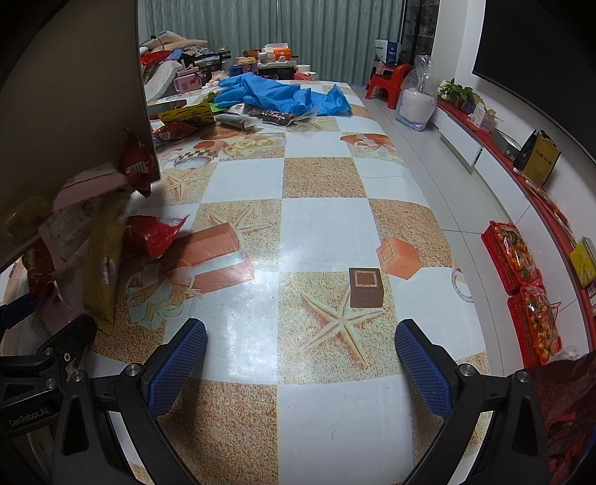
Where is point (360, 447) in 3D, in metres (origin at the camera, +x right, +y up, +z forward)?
(0.027, -0.089, 0.076)

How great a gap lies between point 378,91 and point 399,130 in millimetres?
954

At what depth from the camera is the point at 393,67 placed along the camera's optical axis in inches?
70.16

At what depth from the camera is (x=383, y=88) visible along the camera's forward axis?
193.2 cm

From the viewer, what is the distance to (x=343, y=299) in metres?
0.122

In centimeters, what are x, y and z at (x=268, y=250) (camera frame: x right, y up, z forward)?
(-2.0, 0.3, 14.0)

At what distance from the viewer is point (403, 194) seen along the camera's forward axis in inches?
6.89

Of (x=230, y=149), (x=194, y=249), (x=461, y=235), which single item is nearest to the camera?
(x=194, y=249)

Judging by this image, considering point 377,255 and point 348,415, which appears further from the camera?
point 377,255

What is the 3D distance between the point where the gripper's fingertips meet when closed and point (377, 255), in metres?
0.060

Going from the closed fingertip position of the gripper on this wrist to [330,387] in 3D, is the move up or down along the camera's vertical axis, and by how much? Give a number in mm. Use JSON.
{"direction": "down", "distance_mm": 26}

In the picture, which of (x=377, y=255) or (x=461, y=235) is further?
(x=461, y=235)

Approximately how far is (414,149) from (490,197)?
0.629 meters

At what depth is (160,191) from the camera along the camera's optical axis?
7.01 inches

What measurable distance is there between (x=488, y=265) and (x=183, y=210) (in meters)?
1.166

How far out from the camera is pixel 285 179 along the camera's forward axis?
0.598 ft

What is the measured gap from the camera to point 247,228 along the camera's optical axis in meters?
0.151

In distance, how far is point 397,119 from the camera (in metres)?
1.647

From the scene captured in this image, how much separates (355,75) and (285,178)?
10.424ft

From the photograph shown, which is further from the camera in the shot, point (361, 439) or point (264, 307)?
point (264, 307)

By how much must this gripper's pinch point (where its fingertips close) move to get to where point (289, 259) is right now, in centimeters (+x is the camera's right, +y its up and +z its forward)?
(-0.8, 3.4, 0.7)

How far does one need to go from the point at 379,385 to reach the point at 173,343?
0.096 meters

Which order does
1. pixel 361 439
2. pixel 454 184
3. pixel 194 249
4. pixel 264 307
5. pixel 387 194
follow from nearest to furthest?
pixel 361 439
pixel 264 307
pixel 194 249
pixel 387 194
pixel 454 184

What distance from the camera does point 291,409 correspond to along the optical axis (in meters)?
0.089

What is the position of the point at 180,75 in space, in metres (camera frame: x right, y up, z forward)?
(-0.484, 0.726, 0.619)

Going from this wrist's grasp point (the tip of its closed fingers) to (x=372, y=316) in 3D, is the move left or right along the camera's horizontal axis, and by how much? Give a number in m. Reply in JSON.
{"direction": "right", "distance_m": 0.037}

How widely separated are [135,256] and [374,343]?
16.4 centimetres
